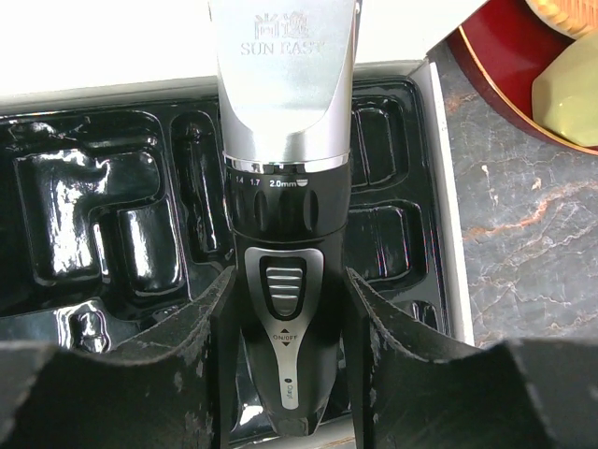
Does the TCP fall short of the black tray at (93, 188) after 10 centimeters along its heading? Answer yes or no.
no
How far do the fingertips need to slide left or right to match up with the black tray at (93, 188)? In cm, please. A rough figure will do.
left: 10
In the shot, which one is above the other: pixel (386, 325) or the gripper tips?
the gripper tips
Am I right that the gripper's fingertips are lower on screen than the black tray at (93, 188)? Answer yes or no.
yes
